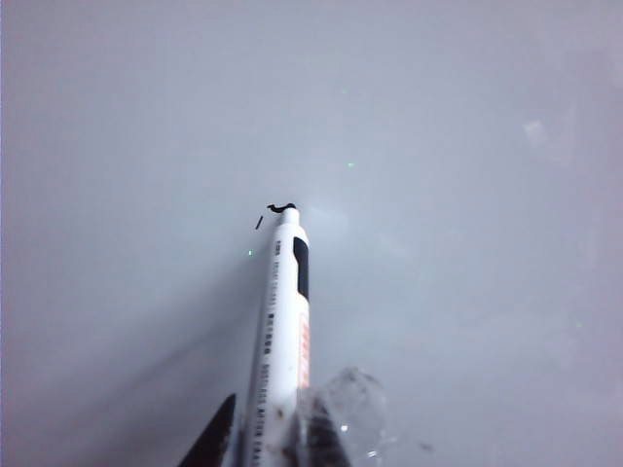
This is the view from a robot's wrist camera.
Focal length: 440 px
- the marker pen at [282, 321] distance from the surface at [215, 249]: 9 cm
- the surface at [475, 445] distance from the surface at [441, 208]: 10 cm
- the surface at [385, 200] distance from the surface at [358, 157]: 2 cm
